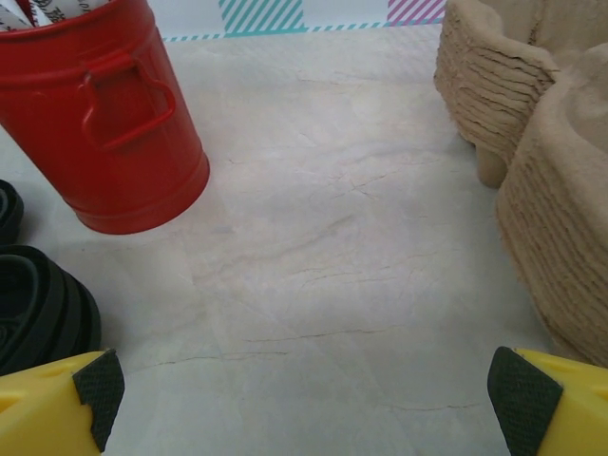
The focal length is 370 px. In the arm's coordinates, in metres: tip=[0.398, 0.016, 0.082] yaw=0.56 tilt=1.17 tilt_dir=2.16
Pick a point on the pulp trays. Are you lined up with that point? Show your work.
Pulp trays: at (560, 218)
Spot straight below the gripper: (319, 435)
Gap right in the image ≈ 0.078 m
Gap up in the image ≈ 0.040 m
Image right, in the arm's axes = (cos(yaw), sin(yaw)) = (cos(0.56), sin(0.56)) = (0.847, 0.531)
Image up, in the arm's axes = (-sin(yaw), cos(yaw)) = (-0.531, 0.847)
Move = gap right × image right + gap up × image up = 0.078 × (0.847, 0.531) + 0.040 × (-0.531, 0.847) = (0.045, 0.075) m
New position = tip + move = (0.398, 0.016) + (0.045, 0.075) = (0.443, 0.091) m
Distance to move = √(0.045² + 0.075²) = 0.087 m
Lined up (within 0.02 m)? 0.087 ≥ 0.02, so no
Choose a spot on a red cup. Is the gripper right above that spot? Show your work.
Red cup: at (104, 123)
Spot straight below the gripper: (319, 435)
Gap right in the image ≈ -0.088 m
Gap up in the image ≈ 0.110 m
Image right, in the arm's axes = (cos(yaw), sin(yaw)) = (cos(0.56), sin(0.56)) = (0.847, 0.531)
Image up, in the arm's axes = (-sin(yaw), cos(yaw)) = (-0.531, 0.847)
Move = gap right × image right + gap up × image up = -0.088 × (0.847, 0.531) + 0.110 × (-0.531, 0.847) = (-0.133, 0.046) m
New position = tip + move = (0.398, 0.016) + (-0.133, 0.046) = (0.265, 0.062) m
Distance to move = √((-0.133)² + 0.046²) = 0.141 m
Lined up (within 0.02 m)? 0.141 ≥ 0.02, so no
